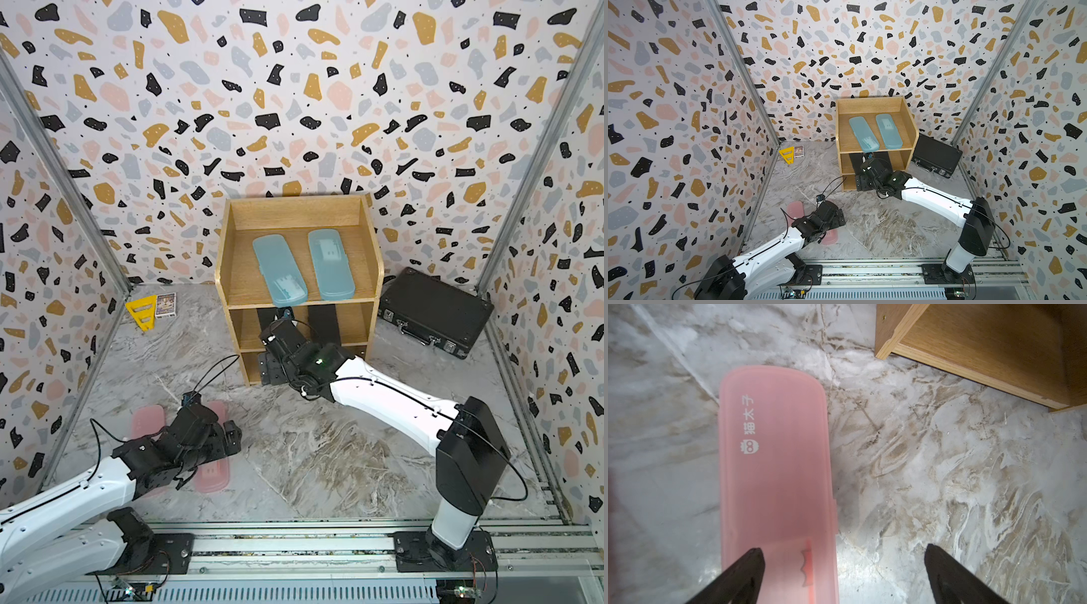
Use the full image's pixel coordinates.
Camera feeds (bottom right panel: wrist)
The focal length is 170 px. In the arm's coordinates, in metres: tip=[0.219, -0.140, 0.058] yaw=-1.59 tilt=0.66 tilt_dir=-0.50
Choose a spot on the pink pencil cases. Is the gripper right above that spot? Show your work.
Pink pencil cases: pixel (776, 473)
Going straight down, the gripper lands at: (829, 536)
Error right in the image ≈ -0.039 m
Error up in the image ≈ 0.044 m
Image right, in the arm's axes = (cos(yaw), sin(yaw)) = (cos(-1.59), sin(-1.59)) = (-0.019, -1.000)
Image up, in the arm's axes = (-sin(yaw), cos(yaw)) = (1.000, -0.019)
Move = error right × image right + error up × image up = -0.039 × (-0.019, -1.000) + 0.044 × (1.000, -0.019) = (0.045, 0.038) m
Goal = tip + move = (0.219, -0.140) + (0.045, 0.038) = (0.264, -0.102) m
Length of the move = √(0.045² + 0.038²) = 0.059 m
Lined up (within 0.02 m)? 0.059 ≥ 0.02, so no
